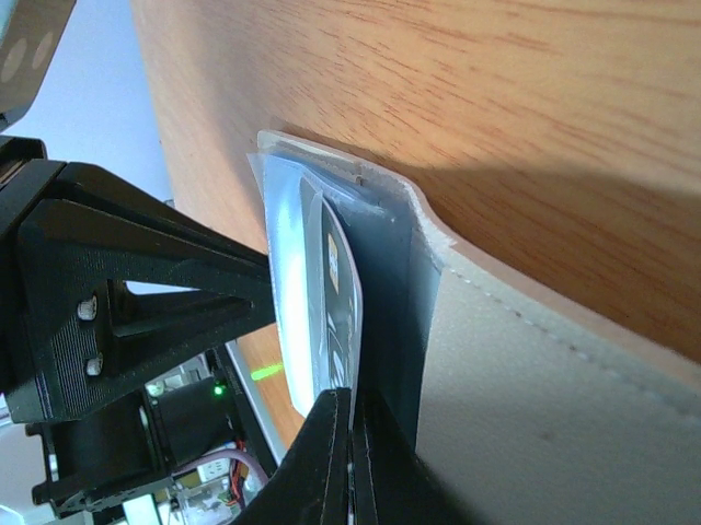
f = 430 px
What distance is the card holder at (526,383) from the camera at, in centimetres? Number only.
5.7
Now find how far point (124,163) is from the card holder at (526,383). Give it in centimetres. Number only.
57.1
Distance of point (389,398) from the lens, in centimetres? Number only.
9.4
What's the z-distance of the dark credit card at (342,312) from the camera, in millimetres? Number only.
103
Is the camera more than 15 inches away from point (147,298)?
nope
